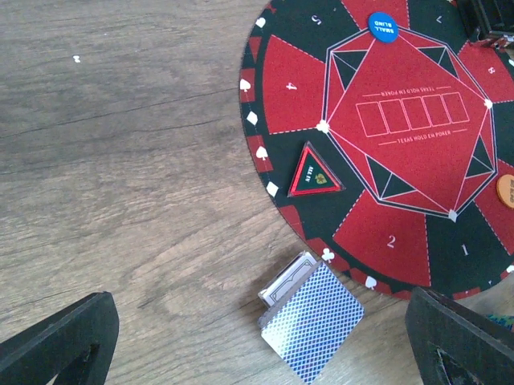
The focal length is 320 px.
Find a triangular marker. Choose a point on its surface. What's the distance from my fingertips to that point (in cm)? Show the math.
Where the fingertips would meet: pixel (262, 309), depth: about 9.5 cm
Triangular marker: pixel (315, 178), depth: about 35.5 cm
Forward = object depth - fingertip depth = 35.5 - 9.5 = 26.0 cm
Right of the fingertips: about 6.1 cm
Down from the fingertips: about -5.4 cm
Straight-line distance = sqrt(forward^2 + right^2 + down^2) = sqrt(26.0^2 + 6.1^2 + (-5.4)^2) = 27.2 cm
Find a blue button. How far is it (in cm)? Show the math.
Location: (382, 26)
Edge pixels: (371, 15), (394, 39)
Apparent size = sqrt((394 - 371)^2 + (39 - 15)^2) = 33 px
Physical size: about 4.8 cm
Depth = focal length * physical size / apparent size = 320 * 4.8 / 33 = 46.5 cm
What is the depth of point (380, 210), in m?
0.375
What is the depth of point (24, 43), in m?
0.307
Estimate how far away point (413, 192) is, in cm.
39.5
